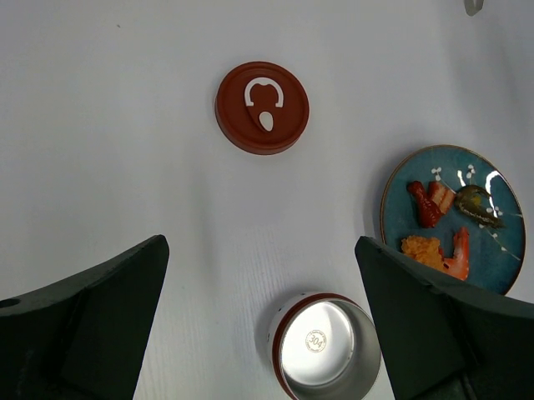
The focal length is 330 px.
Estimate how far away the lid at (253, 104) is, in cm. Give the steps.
Physical span ≈ 11.2 cm
Edge pixels: (219, 87), (304, 129)
Span in pixels = √((304 − 219)² + (129 − 87)²) = 95 px
Depth = focal length × physical span / span in pixels = 330 × 11.2 / 95 = 38.9 cm
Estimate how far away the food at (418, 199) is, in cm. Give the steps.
Physical span ≈ 5.9 cm
Edge pixels: (409, 185), (435, 224)
Span in pixels = √((435 − 409)² + (224 − 185)²) = 47 px
Depth = focal length × physical span / span in pixels = 330 × 5.9 / 47 = 41.4 cm
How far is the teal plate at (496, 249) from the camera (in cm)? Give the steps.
Physical span ≈ 13.5 cm
Edge pixels: (443, 249), (484, 159)
Span in pixels = √((484 − 443)² + (249 − 159)²) = 99 px
Depth = focal length × physical span / span in pixels = 330 × 13.5 / 99 = 45.0 cm
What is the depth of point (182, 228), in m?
0.361
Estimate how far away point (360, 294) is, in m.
0.396
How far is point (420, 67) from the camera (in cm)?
47.0
